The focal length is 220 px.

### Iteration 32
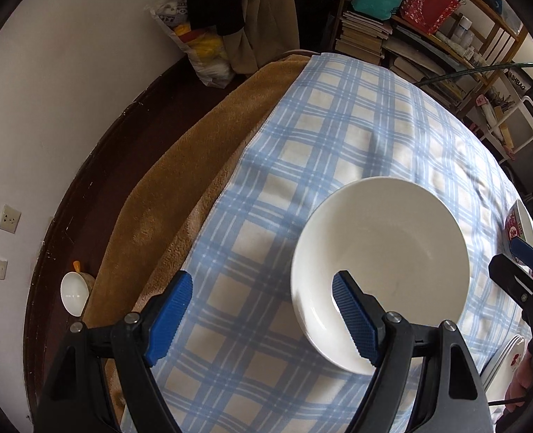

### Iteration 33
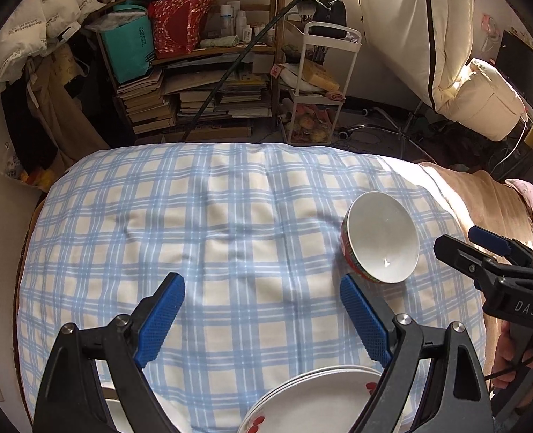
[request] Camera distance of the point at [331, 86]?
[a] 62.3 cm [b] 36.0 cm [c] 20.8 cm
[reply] [a] 62.3 cm
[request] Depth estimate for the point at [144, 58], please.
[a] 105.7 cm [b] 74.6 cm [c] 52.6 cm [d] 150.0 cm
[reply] [c] 52.6 cm
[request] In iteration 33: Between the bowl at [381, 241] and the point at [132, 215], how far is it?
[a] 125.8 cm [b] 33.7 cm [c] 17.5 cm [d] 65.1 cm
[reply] [b] 33.7 cm
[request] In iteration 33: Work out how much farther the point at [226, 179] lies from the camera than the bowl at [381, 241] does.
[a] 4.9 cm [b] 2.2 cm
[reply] [a] 4.9 cm
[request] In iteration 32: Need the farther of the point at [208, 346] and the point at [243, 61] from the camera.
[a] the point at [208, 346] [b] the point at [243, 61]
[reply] [b] the point at [243, 61]
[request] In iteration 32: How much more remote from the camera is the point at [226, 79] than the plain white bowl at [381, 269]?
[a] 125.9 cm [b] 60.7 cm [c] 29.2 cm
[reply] [b] 60.7 cm
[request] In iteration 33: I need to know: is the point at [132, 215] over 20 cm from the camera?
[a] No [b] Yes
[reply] [b] Yes
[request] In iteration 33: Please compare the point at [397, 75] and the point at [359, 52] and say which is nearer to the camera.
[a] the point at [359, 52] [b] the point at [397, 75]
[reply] [b] the point at [397, 75]
